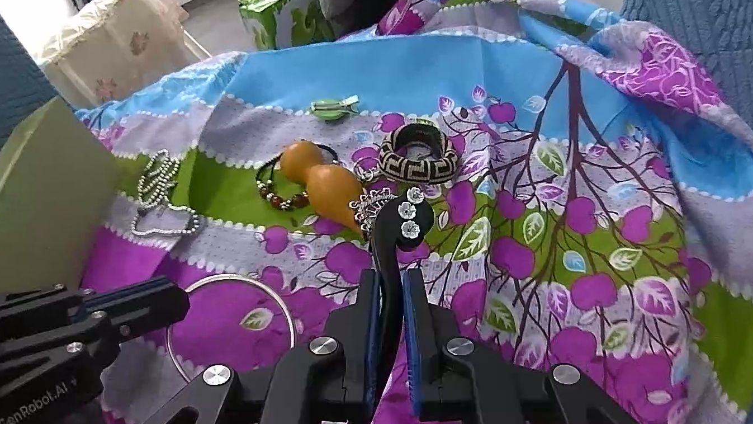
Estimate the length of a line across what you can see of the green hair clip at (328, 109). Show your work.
True size: about 3.4 cm
Opposite edges: (310, 112), (356, 107)
Apparent size = sqrt((356 - 310)^2 + (112 - 107)^2) = 46 px
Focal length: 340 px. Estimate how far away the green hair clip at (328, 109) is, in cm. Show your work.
Distance = focal length * true size / apparent size = 340 * 3.4 / 46 = 25.1 cm
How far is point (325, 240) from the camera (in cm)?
19.1
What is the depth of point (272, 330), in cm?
16.4
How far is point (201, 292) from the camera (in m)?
0.18
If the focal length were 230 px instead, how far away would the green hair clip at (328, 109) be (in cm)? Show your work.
Distance = focal length * true size / apparent size = 230 * 3.4 / 46 = 17.0 cm
